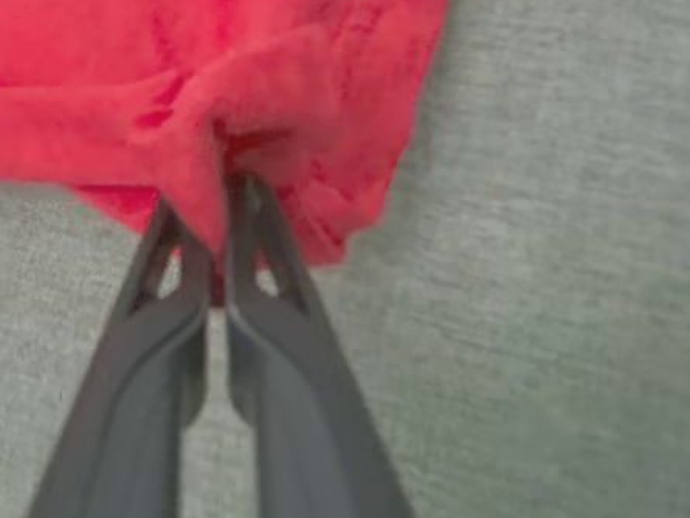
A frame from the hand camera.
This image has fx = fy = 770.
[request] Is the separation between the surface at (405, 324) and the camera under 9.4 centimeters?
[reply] No
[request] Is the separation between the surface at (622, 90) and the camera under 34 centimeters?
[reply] Yes
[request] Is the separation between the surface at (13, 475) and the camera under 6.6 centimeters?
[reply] No
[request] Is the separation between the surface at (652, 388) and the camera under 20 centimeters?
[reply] Yes
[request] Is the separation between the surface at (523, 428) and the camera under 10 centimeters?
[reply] No
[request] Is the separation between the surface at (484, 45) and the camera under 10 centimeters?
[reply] No
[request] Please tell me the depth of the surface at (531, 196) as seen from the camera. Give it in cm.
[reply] 14.6
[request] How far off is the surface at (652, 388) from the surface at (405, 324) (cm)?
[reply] 4.1
